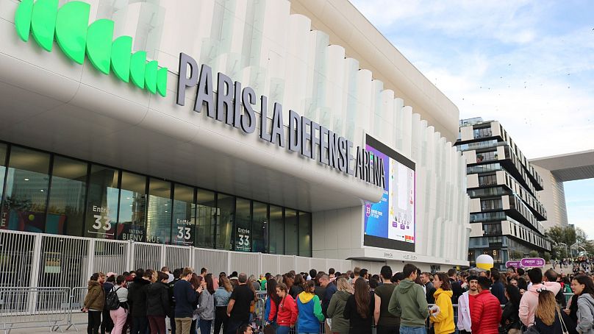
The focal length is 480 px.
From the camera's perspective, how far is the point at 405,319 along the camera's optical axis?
287 inches

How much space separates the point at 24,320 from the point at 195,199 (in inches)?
456

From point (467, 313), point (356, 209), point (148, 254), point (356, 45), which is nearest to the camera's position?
point (467, 313)

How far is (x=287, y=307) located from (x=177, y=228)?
1300 cm

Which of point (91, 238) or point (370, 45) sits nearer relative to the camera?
point (91, 238)

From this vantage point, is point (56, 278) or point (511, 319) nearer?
point (511, 319)

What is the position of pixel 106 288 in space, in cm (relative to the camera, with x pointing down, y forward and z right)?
(279, 1099, -440)

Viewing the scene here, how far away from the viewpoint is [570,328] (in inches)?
252

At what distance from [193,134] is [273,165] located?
4.23m

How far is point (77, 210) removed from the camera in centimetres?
1733

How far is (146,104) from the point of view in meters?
13.6

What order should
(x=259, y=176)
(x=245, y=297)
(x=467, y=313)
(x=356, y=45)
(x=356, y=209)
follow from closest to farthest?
(x=467, y=313) → (x=245, y=297) → (x=259, y=176) → (x=356, y=209) → (x=356, y=45)

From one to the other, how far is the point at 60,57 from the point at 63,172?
6955 millimetres

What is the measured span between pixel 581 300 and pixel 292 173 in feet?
45.2

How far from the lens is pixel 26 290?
11.7m

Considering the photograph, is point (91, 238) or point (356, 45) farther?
point (356, 45)

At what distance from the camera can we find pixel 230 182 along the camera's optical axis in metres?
21.3

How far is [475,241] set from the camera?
257ft

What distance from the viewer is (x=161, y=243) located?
66.1 feet

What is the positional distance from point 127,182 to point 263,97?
21.8 ft

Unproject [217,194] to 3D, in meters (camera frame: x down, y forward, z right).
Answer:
(1.37, 23.66, -3.93)

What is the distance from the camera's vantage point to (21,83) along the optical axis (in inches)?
440

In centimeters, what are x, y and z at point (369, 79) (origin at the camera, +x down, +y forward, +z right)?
(-498, 2700, 411)
